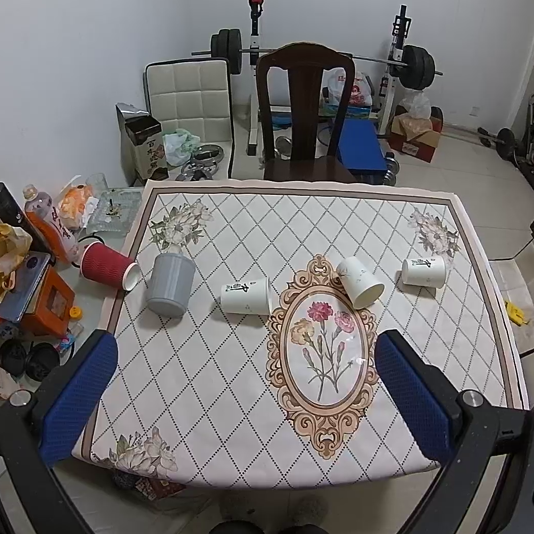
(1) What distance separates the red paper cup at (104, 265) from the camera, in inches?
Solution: Around 23.3in.
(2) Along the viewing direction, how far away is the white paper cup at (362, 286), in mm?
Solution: Close to 545mm.
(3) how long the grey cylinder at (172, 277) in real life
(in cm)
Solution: Maybe 12.2cm.
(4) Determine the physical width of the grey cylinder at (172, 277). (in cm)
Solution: Maybe 7.8cm.
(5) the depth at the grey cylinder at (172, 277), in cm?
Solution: Approximately 56.3cm.
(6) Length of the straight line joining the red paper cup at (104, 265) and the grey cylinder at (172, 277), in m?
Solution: Looks like 0.155m.
